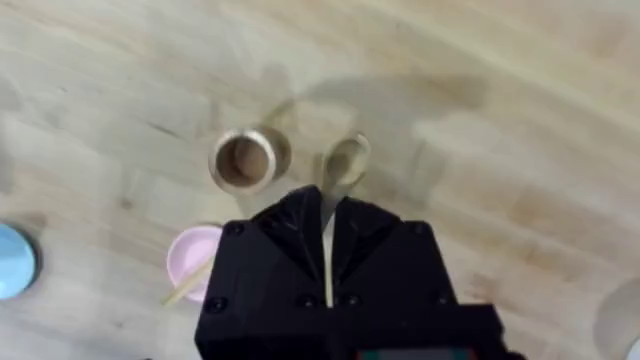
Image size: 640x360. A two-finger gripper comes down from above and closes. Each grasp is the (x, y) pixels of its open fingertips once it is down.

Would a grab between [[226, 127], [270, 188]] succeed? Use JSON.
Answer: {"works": true}

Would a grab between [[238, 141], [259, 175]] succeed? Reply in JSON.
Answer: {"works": false, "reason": "too_narrow"}

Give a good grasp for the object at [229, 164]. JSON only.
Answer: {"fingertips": [[222, 123], [276, 190]]}

